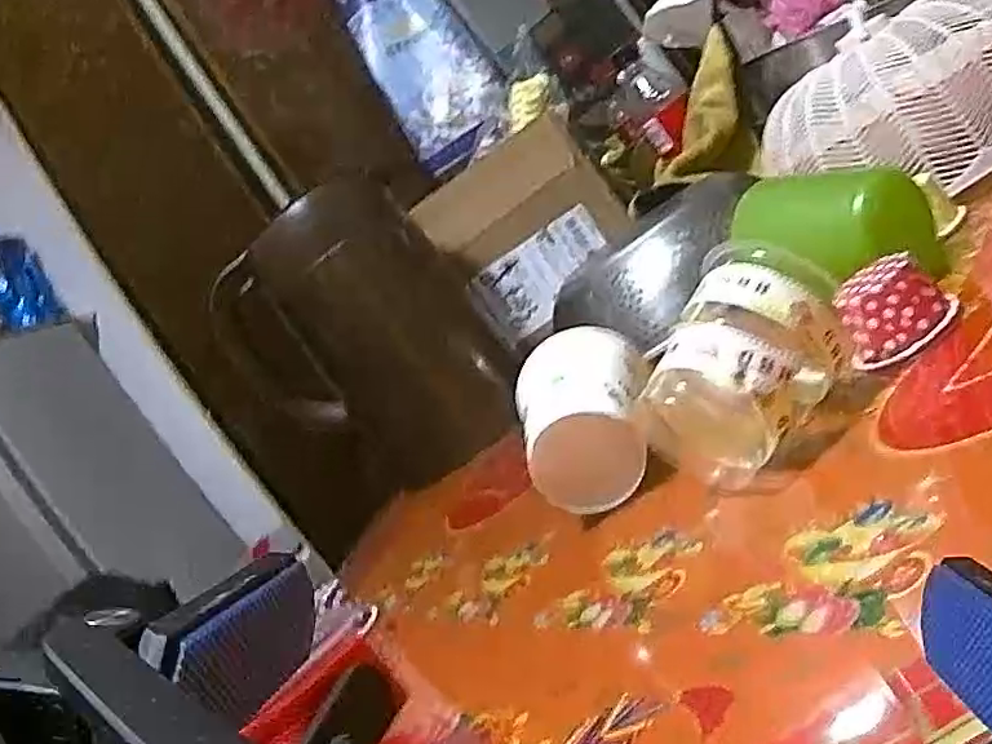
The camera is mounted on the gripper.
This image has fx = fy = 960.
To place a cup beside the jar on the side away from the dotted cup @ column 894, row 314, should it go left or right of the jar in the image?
Left
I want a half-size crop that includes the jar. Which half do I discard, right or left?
Left
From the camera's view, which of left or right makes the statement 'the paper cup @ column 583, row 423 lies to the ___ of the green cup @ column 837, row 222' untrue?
Right
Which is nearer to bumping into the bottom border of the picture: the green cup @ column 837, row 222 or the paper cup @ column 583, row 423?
The paper cup
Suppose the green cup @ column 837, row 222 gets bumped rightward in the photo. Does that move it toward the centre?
No
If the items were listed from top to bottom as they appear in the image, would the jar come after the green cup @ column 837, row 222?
Yes
